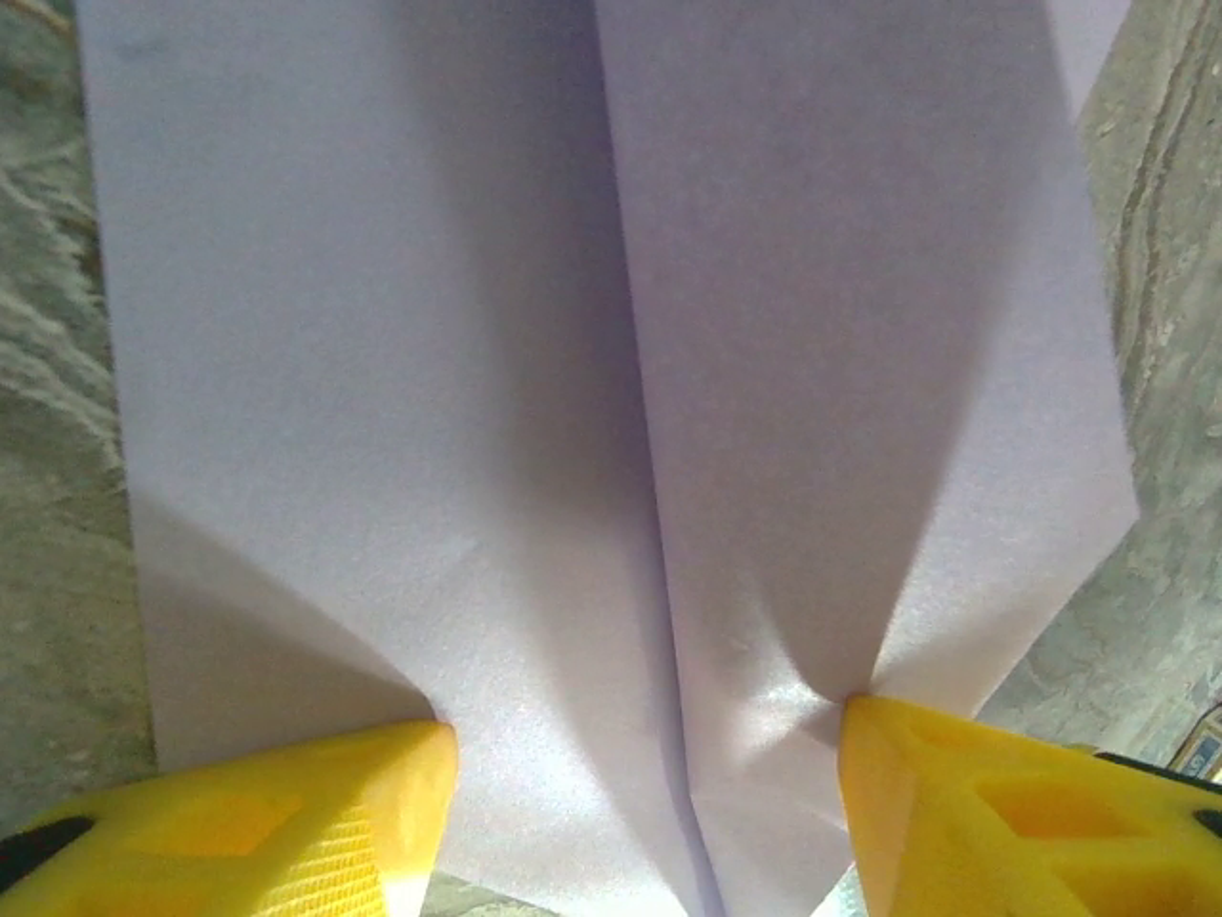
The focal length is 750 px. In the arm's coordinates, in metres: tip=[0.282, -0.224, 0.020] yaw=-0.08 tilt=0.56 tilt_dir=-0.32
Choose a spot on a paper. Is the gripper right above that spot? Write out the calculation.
Paper: at (392, 476)
Spot straight below the gripper: (601, 700)
Gap right in the image ≈ -0.019 m
Gap up in the image ≈ 0.042 m
Image right, in the arm's axes = (cos(yaw), sin(yaw)) = (cos(-0.08), sin(-0.08)) = (0.997, -0.080)
Image up, in the arm's axes = (-sin(yaw), cos(yaw)) = (0.080, 0.997)
Move = gap right × image right + gap up × image up = -0.019 × (0.997, -0.080) + 0.042 × (0.080, 0.997) = (-0.016, 0.043) m
New position = tip + move = (0.282, -0.224) + (-0.016, 0.043) = (0.266, -0.181) m
Length of the move = √((-0.016)² + 0.043²) = 0.046 m
Lined up (within 0.02 m)? 0.046 ≥ 0.02, so no
